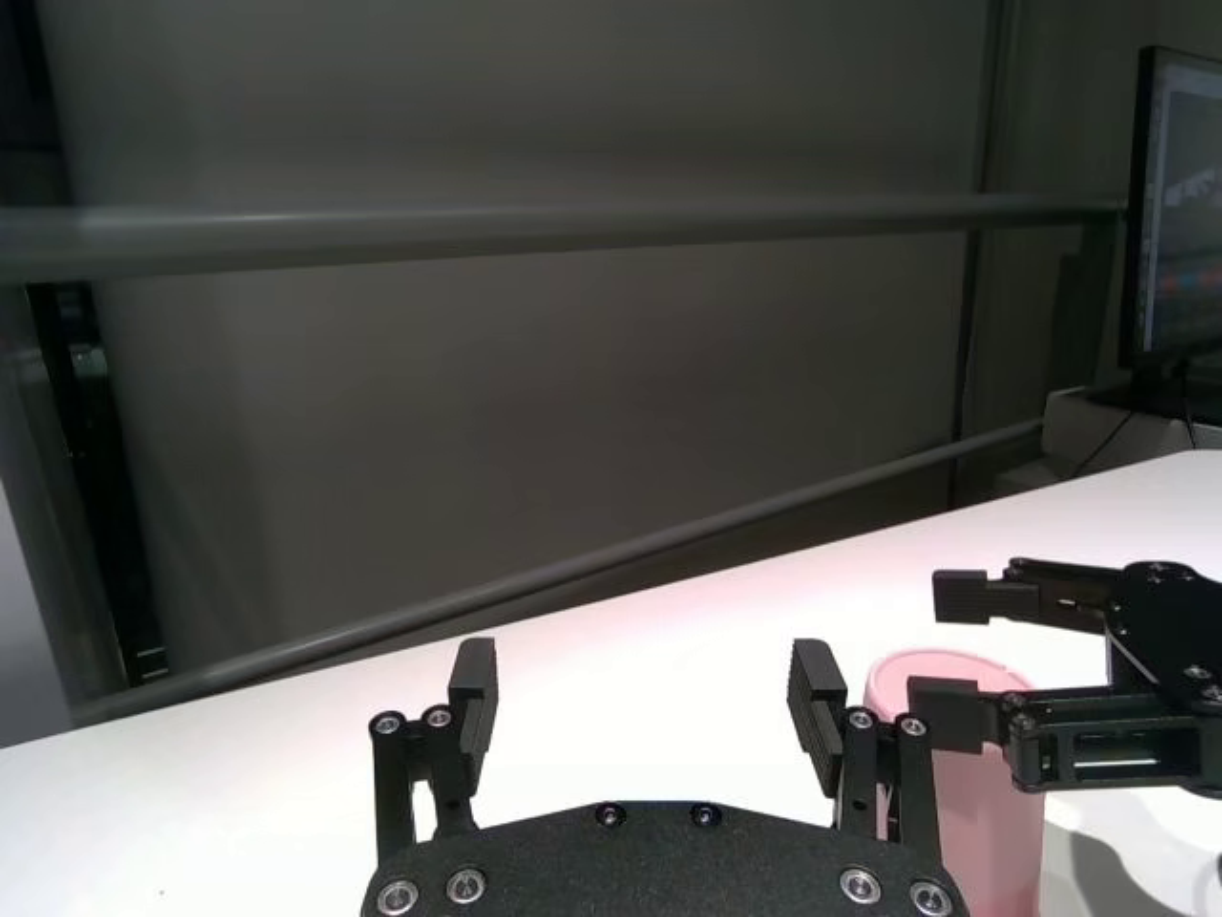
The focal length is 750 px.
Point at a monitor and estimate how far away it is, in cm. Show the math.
Pixel: (1173, 262)
Edges: (1171, 50), (1171, 362)
Size in pixels = 362 - 50 = 312 px
Physical size ≈ 36.0 cm
Depth = focal length * physical size / size in pixels = 750 * 36.0 / 312 = 86.5 cm
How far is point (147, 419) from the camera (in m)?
0.72
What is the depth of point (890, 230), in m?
0.89
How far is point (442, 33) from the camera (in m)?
0.77
